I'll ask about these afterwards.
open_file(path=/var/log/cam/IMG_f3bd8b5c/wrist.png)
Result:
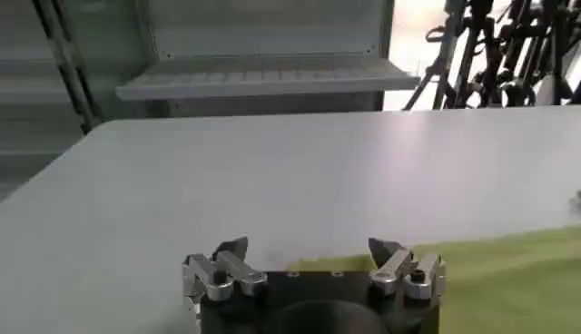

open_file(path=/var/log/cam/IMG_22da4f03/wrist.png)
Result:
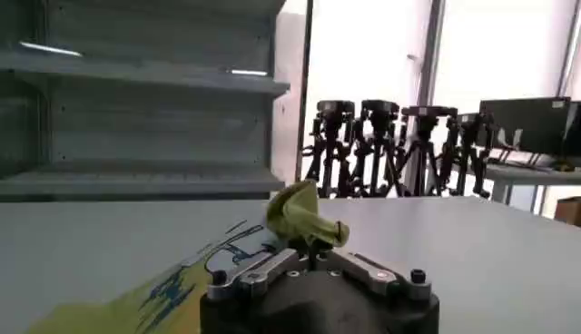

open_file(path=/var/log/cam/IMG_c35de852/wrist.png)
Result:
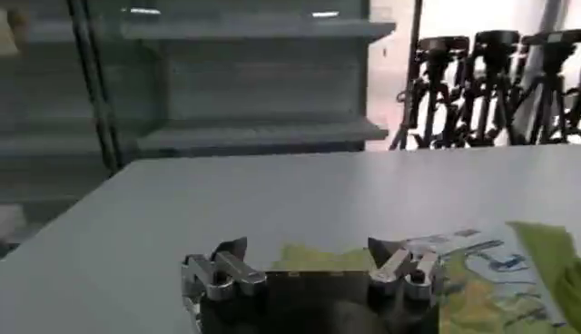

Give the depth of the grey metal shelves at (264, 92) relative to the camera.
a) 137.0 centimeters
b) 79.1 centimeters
a) 137.0 centimeters

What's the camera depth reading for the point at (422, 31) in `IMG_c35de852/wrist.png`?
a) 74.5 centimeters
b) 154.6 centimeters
b) 154.6 centimeters

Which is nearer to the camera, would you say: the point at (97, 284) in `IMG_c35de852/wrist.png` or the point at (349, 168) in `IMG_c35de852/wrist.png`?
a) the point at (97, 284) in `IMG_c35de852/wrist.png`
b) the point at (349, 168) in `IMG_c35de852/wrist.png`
a) the point at (97, 284) in `IMG_c35de852/wrist.png`

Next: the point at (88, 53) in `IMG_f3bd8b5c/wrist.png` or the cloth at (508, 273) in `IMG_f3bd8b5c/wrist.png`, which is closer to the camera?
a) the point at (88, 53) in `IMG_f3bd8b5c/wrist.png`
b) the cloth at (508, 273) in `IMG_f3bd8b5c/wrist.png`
b) the cloth at (508, 273) in `IMG_f3bd8b5c/wrist.png`

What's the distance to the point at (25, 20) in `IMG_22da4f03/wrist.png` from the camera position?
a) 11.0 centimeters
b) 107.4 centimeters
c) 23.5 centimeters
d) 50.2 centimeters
b) 107.4 centimeters

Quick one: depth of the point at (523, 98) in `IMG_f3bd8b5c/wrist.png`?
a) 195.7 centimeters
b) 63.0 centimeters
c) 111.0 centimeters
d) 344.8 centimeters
c) 111.0 centimeters

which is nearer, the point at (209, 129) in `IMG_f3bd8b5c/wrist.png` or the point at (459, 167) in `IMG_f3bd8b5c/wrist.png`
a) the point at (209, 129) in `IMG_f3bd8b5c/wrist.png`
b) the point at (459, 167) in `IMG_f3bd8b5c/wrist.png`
b) the point at (459, 167) in `IMG_f3bd8b5c/wrist.png`

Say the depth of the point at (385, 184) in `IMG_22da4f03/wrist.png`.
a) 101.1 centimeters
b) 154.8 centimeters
b) 154.8 centimeters

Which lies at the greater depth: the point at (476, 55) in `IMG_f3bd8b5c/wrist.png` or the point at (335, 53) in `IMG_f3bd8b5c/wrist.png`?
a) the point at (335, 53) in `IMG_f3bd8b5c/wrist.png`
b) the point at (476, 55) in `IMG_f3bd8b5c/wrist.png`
a) the point at (335, 53) in `IMG_f3bd8b5c/wrist.png`

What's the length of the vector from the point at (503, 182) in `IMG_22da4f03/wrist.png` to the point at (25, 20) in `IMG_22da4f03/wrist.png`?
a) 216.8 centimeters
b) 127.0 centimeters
a) 216.8 centimeters

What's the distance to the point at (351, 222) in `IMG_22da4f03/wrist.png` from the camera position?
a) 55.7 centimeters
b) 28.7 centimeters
a) 55.7 centimeters

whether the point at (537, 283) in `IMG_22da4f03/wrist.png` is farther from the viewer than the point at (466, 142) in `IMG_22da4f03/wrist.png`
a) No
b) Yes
a) No

